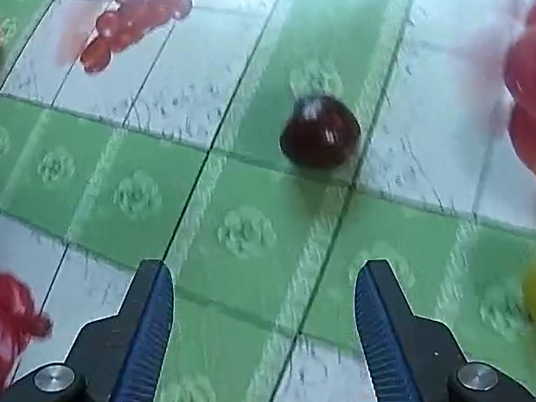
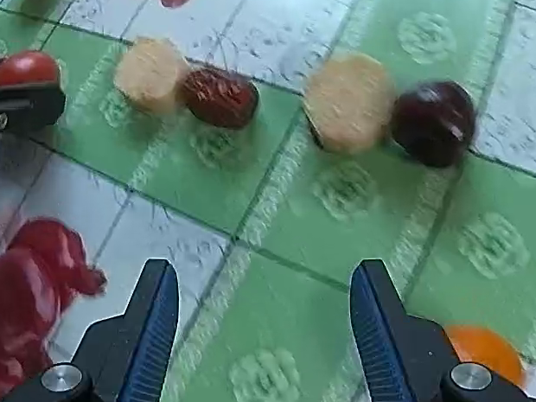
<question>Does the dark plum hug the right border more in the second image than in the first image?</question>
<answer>Yes</answer>
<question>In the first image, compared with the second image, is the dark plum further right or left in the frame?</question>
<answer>Left</answer>
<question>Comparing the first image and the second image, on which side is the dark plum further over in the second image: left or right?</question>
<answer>Right</answer>
